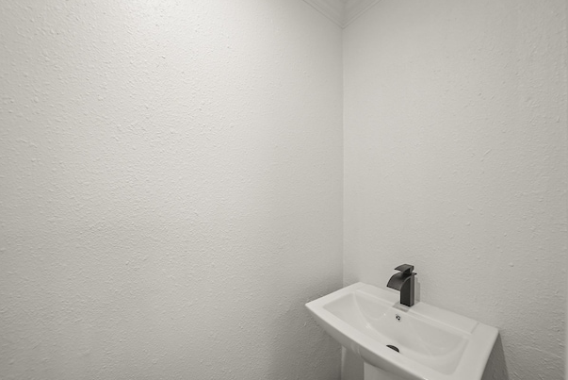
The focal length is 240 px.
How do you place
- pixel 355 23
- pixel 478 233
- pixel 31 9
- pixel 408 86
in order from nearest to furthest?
pixel 31 9, pixel 478 233, pixel 408 86, pixel 355 23

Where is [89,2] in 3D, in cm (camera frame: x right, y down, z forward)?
(-54, -52, 69)

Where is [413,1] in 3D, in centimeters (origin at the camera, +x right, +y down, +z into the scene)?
(56, -81, 104)

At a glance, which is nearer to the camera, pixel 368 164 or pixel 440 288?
pixel 440 288

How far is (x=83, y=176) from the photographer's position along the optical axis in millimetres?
685

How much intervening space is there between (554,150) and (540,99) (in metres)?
0.16

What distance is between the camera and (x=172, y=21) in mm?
813

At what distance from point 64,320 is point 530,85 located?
59.9 inches

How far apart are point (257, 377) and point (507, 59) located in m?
1.49

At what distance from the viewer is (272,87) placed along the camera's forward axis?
1.06m

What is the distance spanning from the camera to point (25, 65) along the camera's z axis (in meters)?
0.62

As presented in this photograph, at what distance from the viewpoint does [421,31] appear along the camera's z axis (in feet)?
3.30

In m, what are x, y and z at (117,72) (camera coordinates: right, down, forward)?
(-0.49, -0.35, 0.72)

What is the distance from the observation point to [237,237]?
96 centimetres

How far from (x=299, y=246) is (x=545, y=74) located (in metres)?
1.04

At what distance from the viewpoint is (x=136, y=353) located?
76 cm

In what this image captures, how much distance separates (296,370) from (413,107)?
1285 millimetres

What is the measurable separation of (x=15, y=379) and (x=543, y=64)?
5.51 feet

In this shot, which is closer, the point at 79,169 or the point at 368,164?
the point at 79,169

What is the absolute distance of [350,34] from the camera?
1.30 meters

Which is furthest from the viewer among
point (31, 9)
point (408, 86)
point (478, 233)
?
point (408, 86)

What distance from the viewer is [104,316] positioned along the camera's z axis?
71 centimetres

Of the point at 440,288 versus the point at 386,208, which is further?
the point at 386,208
